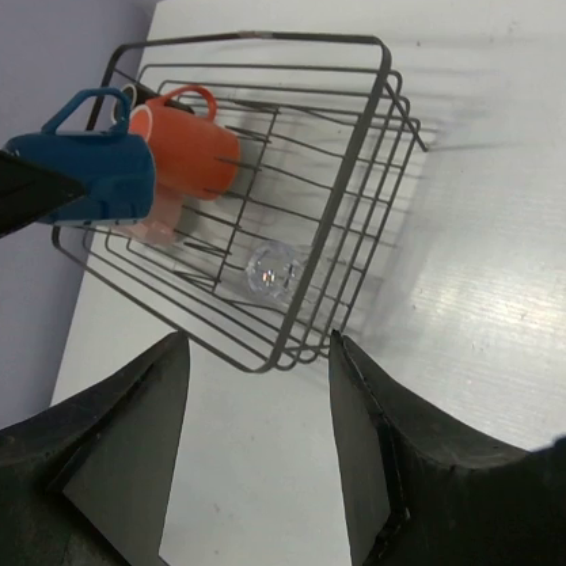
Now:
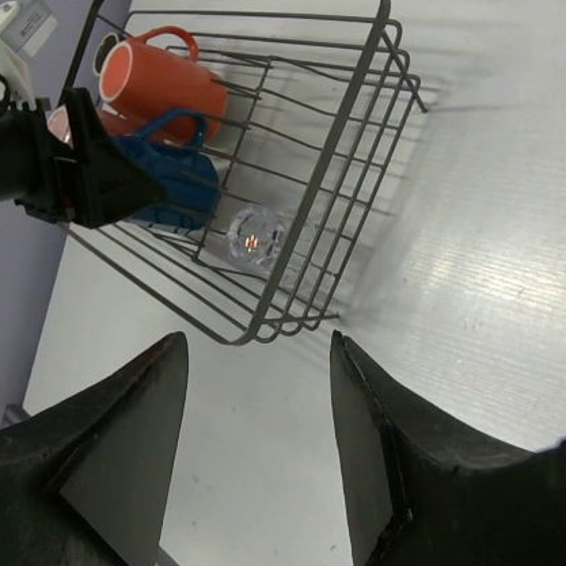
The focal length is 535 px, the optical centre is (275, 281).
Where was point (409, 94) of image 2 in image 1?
[410, 135]
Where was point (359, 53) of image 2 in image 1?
[363, 101]
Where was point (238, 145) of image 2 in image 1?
[250, 186]
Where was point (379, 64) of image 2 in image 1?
[383, 110]
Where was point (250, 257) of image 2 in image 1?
[268, 290]
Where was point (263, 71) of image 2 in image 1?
[272, 117]
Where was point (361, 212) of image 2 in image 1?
[370, 245]
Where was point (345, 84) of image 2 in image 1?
[350, 128]
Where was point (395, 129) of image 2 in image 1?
[399, 168]
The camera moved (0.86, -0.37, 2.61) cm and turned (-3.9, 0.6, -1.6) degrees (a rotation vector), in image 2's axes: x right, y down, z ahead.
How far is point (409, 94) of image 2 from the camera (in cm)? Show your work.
In image 1: (410, 135)
Lens distortion: small
With the camera's turn undone = (410, 135) rotated by (3.9, -0.6, 1.6) degrees = (411, 99)
Shift in y = 99 - 94 = 5 px, too small to triangulate
Depth ~ 42.6 cm
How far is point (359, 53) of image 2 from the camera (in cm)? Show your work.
In image 1: (363, 101)
Lens distortion: small
With the camera's turn undone = (363, 101) rotated by (3.9, -0.6, 1.6) degrees = (365, 62)
Shift in y = 62 - 53 = 9 px, too small to triangulate
Depth ~ 46.4 cm
